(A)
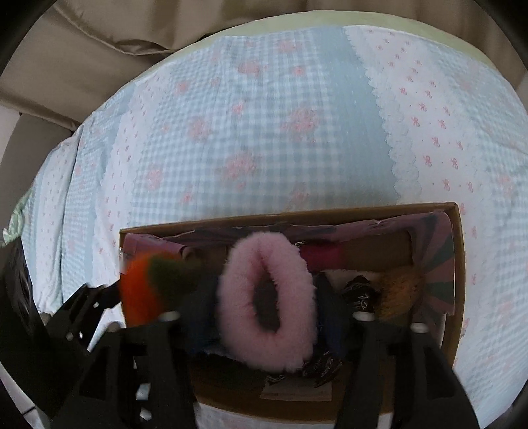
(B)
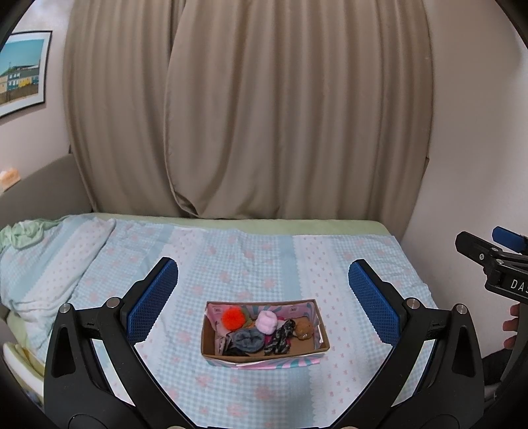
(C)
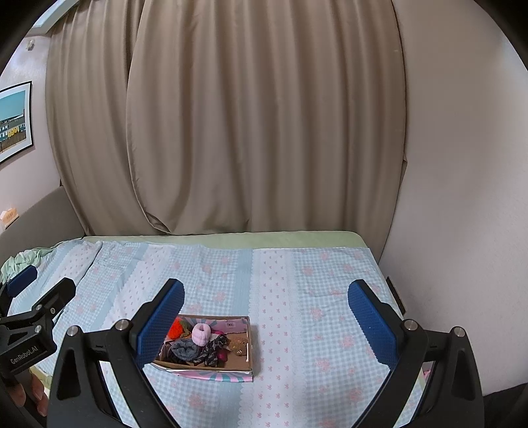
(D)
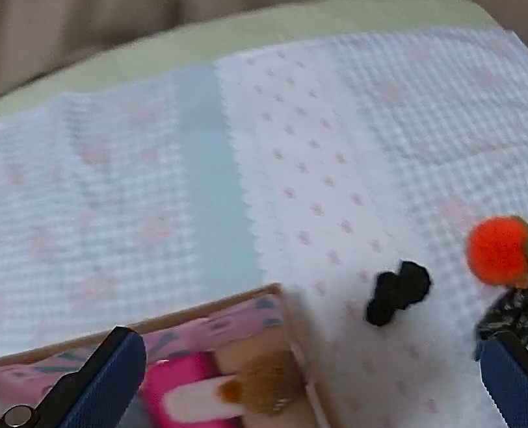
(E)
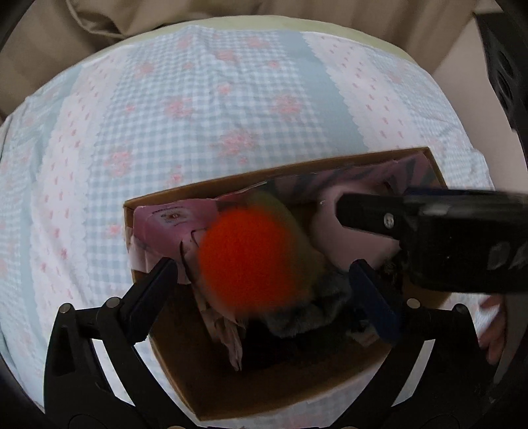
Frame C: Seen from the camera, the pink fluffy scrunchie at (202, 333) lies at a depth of 48.0cm.
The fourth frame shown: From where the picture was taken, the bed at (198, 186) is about 48.9cm away.
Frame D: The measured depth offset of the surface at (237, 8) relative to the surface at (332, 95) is 17.3cm.
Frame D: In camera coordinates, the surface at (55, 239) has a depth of 47.6cm.
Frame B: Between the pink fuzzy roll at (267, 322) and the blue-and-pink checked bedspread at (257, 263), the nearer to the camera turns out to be the pink fuzzy roll.
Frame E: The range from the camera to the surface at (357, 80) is 33.2cm.
